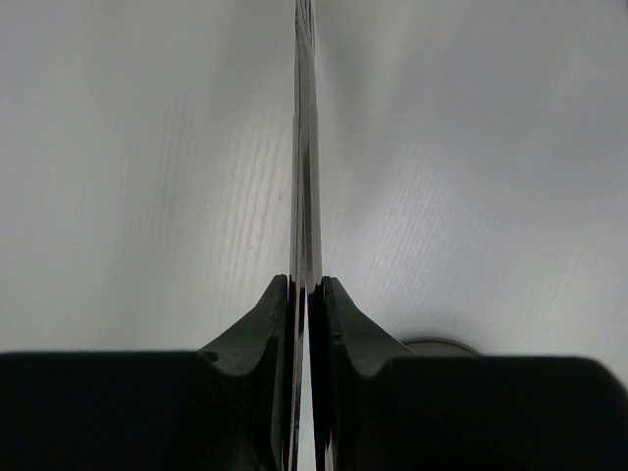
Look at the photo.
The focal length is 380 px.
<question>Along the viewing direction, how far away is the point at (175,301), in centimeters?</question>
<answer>26.6 centimeters</answer>
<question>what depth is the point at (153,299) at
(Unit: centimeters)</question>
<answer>26.7 centimeters</answer>
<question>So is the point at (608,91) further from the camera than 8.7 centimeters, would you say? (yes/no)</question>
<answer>yes</answer>
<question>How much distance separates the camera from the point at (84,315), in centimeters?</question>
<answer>27.5 centimeters</answer>
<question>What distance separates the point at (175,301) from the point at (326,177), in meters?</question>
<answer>0.136 meters</answer>
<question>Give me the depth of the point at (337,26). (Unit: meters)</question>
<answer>0.209 meters</answer>
